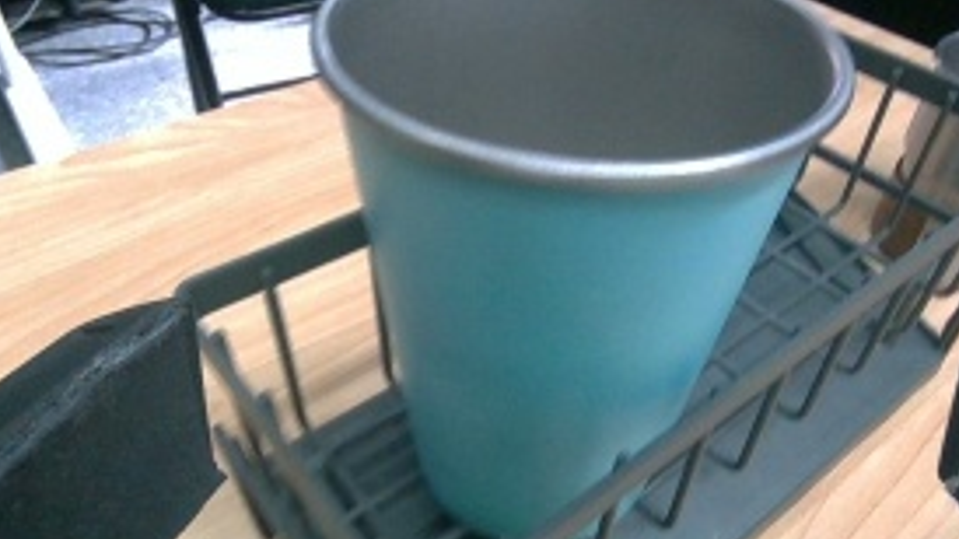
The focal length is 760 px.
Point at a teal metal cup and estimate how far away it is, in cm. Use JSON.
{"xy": [593, 89], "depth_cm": 16.2}
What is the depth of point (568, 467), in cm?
14.9
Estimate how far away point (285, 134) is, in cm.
38.9
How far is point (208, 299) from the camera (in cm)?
15.9
